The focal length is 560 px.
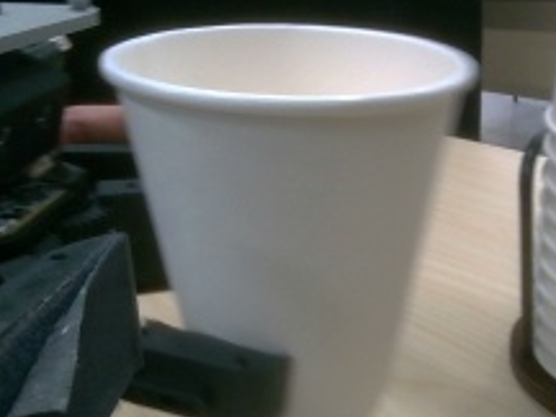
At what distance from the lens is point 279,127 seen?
11.3 cm

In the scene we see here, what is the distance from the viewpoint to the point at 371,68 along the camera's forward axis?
0.17 metres

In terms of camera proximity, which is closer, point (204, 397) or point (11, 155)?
point (204, 397)

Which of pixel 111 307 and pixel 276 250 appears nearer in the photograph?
pixel 111 307

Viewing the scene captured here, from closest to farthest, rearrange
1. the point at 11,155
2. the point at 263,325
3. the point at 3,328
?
1. the point at 3,328
2. the point at 263,325
3. the point at 11,155

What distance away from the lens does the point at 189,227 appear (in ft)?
0.44

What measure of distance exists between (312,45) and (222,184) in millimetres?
71

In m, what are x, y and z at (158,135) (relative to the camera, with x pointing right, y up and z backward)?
(-0.025, 0.016, -0.125)

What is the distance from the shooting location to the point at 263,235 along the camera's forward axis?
0.13 meters

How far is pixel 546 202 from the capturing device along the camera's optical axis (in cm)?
24.3

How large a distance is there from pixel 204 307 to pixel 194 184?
0.04 metres

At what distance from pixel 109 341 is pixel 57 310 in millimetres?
12

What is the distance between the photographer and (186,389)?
0.14 metres

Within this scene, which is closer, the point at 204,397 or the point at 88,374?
the point at 88,374

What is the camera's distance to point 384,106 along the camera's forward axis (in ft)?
0.37

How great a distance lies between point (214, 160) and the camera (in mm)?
120

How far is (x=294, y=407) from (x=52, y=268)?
8.9cm

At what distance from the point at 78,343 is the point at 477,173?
20.18 inches

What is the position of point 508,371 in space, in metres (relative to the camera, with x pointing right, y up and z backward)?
(0.127, -0.090, -0.292)

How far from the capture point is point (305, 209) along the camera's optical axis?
0.12 metres

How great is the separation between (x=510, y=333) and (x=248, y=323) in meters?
0.22

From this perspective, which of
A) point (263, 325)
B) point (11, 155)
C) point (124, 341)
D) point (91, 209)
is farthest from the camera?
point (91, 209)

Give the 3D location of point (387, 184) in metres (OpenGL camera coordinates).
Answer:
(0.025, 0.006, -0.124)
